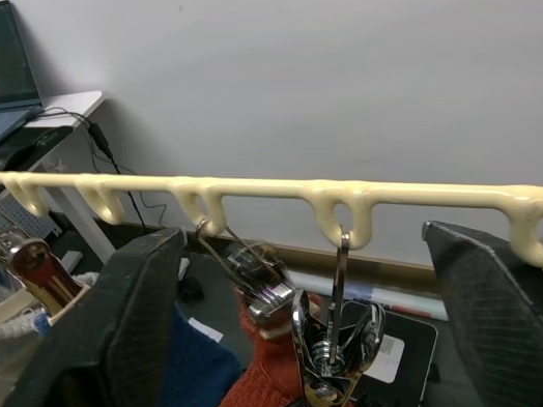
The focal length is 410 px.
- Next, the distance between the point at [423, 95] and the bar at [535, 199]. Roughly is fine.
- It's about 28 inches.
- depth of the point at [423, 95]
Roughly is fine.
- That's 28 inches.
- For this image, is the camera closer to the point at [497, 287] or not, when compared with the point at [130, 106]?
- Yes.
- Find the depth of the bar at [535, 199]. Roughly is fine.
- Looks like 3 inches.
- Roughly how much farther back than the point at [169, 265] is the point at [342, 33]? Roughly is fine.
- It's 24 inches deeper.
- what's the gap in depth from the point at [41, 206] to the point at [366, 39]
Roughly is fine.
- Approximately 20 inches.
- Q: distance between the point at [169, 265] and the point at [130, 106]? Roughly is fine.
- 40 inches
